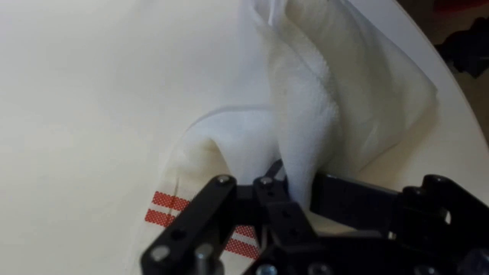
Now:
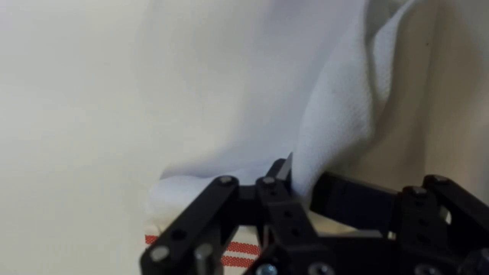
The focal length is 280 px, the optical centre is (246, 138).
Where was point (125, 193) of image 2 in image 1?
[44, 204]
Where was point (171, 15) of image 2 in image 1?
[155, 51]
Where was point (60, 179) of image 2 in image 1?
out of view
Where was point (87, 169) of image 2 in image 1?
[7, 170]
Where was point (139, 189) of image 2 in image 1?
[63, 204]
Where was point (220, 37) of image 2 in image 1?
[195, 84]
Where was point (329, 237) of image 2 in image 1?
on the gripper
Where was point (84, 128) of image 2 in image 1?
[21, 126]
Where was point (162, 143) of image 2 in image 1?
[106, 163]
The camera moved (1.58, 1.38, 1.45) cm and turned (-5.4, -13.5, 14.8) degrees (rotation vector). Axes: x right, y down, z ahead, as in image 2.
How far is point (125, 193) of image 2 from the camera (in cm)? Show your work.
Same point in image 1: (44, 204)
Lens distortion: small
Without the rotation = (44, 204) rotated by (5.4, 13.5, -14.8) degrees = (150, 205)
Shift in x = 150 − 125 = 25 px
Pixels from centre = 150 − 246 = -96 px
Depth = (focal length × move right − pixels from centre × move ahead) / shift = (280 × 1.58 − (-96) × 1.45) / 25 = (442.4 − (-139.2)) / 25 = 581.6 / 25 = 23.3 cm
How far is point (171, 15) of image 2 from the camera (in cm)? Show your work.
Same point in image 1: (155, 51)
Lens distortion: small
Without the rotation = (155, 51) rotated by (5.4, 13.5, -14.8) degrees = (200, 45)
Shift in y = 45 − 15 = 30 px
Pixels from centre = 45 − 138 = -93 px
Depth = (focal length × move down − pixels from centre × move ahead) / shift = (280 × 1.38 − (-93) × 1.45) / 30 = (386.4 − (-134.85)) / 30 = 521.25 / 30 = 17.4 cm
